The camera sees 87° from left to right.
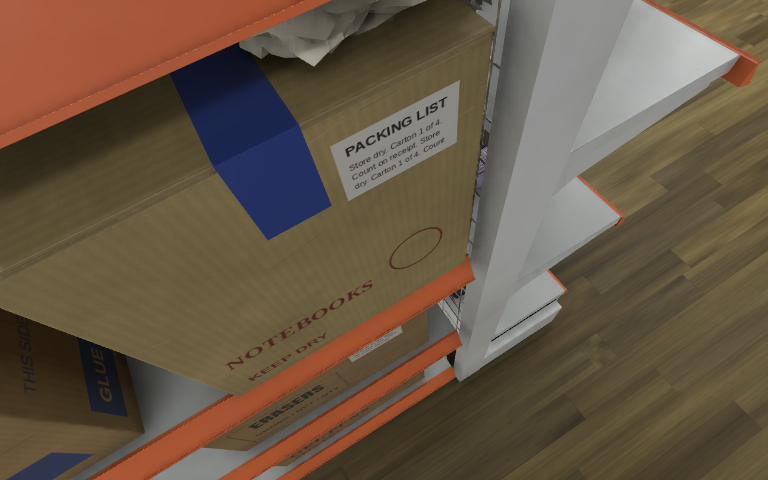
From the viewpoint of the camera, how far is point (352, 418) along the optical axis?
0.960 meters

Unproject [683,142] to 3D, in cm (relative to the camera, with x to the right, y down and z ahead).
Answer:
(110.5, -36.0, 150.1)

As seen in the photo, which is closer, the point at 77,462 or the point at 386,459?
the point at 77,462

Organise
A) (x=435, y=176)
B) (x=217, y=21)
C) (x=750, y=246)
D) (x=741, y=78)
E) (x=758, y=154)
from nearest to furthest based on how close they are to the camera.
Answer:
(x=217, y=21) → (x=435, y=176) → (x=741, y=78) → (x=750, y=246) → (x=758, y=154)

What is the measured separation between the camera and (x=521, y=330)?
1.113 metres

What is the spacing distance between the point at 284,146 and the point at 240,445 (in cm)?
62.1

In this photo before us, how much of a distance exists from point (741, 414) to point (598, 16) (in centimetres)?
129.2

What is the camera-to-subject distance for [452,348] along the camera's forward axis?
79.2cm

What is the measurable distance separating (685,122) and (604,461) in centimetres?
127.0

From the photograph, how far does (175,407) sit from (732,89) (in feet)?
6.935

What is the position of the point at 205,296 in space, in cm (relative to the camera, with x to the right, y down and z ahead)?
(-12.2, 3.9, 27.9)

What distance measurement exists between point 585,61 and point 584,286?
1.150 meters

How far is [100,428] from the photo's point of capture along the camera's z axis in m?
0.381

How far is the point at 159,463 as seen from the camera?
17.63 inches

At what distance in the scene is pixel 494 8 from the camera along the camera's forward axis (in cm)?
51.9

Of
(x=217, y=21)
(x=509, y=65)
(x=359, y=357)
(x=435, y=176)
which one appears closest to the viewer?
(x=217, y=21)

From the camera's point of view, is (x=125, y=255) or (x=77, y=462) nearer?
(x=125, y=255)

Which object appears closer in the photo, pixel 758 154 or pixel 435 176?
pixel 435 176

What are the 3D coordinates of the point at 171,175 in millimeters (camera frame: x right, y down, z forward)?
(-107, -32, 204)

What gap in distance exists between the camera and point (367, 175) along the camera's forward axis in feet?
0.891

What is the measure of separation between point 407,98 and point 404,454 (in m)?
1.099

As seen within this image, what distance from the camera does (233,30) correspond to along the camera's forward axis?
149 millimetres

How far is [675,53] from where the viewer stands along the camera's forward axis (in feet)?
1.456
